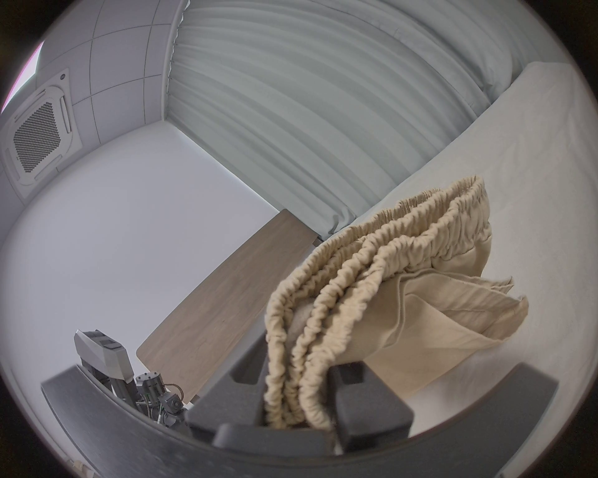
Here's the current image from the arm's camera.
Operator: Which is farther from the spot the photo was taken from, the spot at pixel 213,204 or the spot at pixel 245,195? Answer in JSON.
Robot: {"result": "spot at pixel 245,195"}
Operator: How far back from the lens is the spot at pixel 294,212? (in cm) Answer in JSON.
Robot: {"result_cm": 135.3}
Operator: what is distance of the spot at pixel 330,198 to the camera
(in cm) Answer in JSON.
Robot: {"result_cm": 117.9}
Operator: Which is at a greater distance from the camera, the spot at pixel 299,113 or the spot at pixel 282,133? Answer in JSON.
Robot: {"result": "spot at pixel 282,133"}
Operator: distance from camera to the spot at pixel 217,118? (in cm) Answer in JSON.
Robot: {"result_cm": 113.6}
